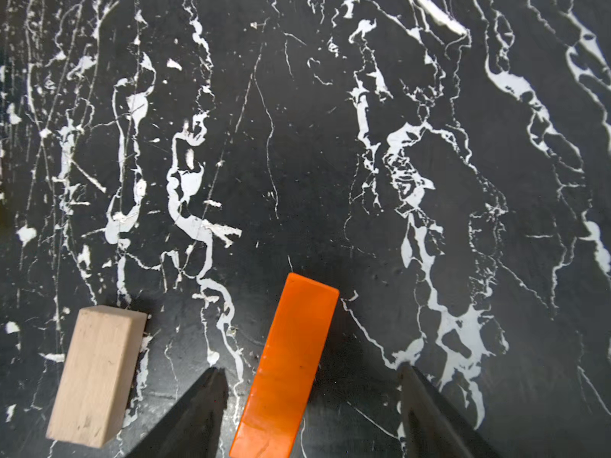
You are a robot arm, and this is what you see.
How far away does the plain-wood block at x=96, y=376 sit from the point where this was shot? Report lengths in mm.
Its depth is about 135 millimetres.
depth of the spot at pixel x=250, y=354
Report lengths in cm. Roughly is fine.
Close to 15 centimetres.
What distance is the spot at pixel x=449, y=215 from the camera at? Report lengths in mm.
Around 153 millimetres.
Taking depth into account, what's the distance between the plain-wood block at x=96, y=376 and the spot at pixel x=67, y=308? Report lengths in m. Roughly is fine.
The distance is about 0.05 metres.
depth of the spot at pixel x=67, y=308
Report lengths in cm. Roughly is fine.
That's 15 centimetres.
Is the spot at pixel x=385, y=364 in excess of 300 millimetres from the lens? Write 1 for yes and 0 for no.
0
